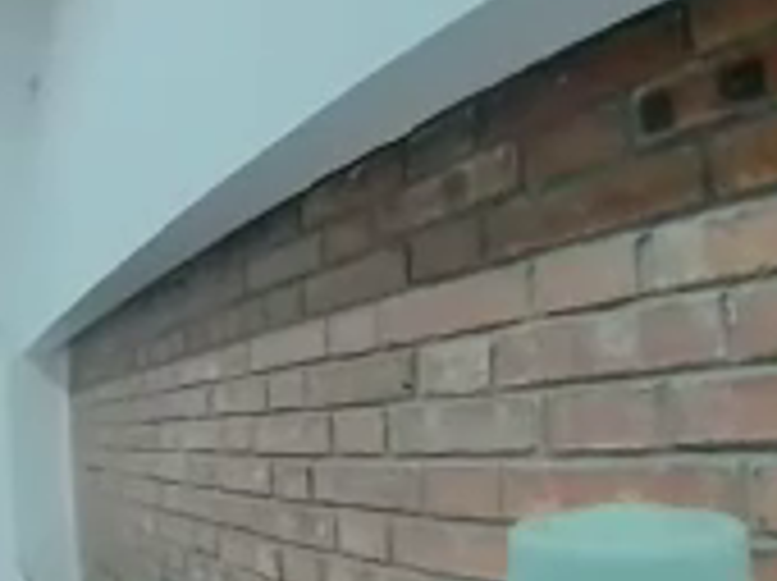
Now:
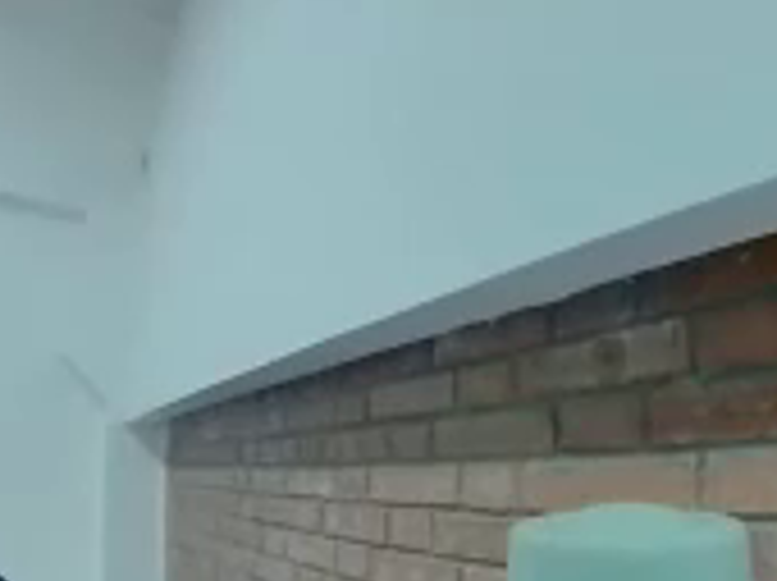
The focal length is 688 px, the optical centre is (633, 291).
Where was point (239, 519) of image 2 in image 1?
[136, 424]
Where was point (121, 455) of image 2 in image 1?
[22, 383]
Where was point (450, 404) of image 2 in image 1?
[317, 263]
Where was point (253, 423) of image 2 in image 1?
[144, 325]
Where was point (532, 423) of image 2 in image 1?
[388, 263]
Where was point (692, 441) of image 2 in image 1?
[522, 250]
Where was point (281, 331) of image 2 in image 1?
[158, 206]
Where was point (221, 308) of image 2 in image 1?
[107, 203]
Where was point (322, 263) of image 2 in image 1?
[194, 131]
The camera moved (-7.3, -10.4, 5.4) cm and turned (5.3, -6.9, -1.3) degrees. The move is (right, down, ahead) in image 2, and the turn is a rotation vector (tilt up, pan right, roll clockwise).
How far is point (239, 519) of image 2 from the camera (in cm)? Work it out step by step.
Same point in image 1: (136, 424)
Lens distortion: too large to triangulate
Depth ~ 136.2 cm
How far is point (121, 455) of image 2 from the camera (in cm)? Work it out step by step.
Same point in image 1: (22, 383)
Lens distortion: too large to triangulate
Depth ~ 193.7 cm
